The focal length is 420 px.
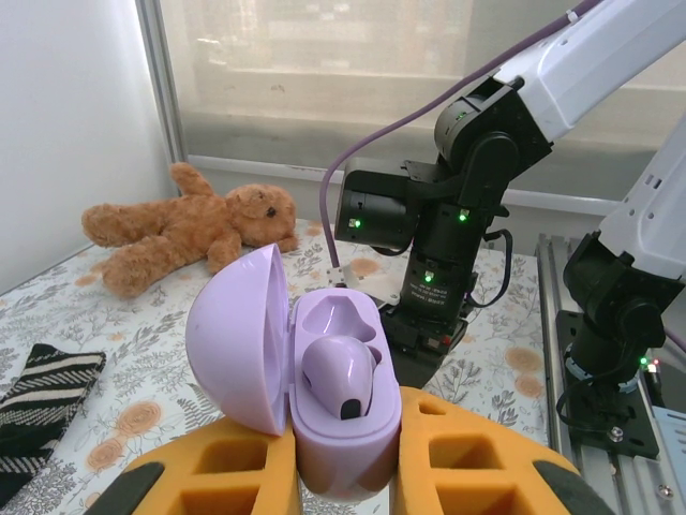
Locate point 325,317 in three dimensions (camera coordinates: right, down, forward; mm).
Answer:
(-3, 14, 103)

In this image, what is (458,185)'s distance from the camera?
1.004 feet

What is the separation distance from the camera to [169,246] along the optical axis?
0.611m

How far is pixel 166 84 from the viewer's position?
821 mm

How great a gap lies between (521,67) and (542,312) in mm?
353

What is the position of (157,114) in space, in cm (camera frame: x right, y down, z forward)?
(-37.4, -29.6, 86.5)

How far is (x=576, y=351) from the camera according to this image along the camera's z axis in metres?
0.435

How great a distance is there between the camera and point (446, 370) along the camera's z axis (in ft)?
1.508

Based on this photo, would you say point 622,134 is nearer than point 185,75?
Yes

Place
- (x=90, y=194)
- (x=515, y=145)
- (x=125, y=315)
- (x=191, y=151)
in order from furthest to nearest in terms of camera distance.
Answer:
(x=191, y=151), (x=90, y=194), (x=125, y=315), (x=515, y=145)

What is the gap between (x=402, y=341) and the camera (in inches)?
14.33

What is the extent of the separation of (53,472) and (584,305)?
1.638ft

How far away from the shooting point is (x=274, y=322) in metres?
0.084

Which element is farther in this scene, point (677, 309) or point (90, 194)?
point (90, 194)

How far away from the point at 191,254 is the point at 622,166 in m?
0.706

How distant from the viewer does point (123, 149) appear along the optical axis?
81.0cm

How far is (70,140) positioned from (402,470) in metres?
0.821

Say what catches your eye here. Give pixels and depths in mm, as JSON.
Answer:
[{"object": "open case", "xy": [230, 333], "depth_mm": 71}]
